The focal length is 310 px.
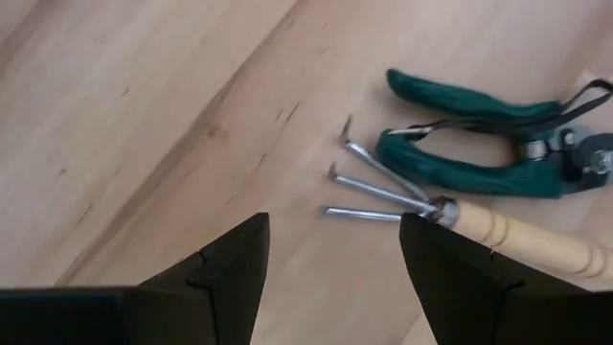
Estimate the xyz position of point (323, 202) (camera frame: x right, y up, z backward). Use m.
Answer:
(0.007, -0.013, -0.146)

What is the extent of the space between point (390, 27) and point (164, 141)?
0.122 meters

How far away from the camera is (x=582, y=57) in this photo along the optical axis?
0.573 feet

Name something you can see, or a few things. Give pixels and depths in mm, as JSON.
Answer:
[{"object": "wooden-handled mini rake", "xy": [420, 200], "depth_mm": 153}]

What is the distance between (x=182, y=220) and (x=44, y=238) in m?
0.055

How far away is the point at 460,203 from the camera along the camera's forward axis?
0.146 metres

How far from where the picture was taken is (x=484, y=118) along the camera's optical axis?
14.6 cm

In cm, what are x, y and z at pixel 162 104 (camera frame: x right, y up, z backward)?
(-6.5, 3.1, -13.7)

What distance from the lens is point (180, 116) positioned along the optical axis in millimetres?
138

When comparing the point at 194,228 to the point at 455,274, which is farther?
the point at 194,228

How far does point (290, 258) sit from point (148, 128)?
3.36 inches

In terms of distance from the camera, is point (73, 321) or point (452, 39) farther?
point (452, 39)

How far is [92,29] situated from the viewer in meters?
0.133

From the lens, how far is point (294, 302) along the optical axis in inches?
5.60

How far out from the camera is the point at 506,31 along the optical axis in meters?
0.167

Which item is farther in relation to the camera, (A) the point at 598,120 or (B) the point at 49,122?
(A) the point at 598,120

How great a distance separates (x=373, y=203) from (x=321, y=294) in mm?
49

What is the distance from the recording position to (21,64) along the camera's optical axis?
12.8cm
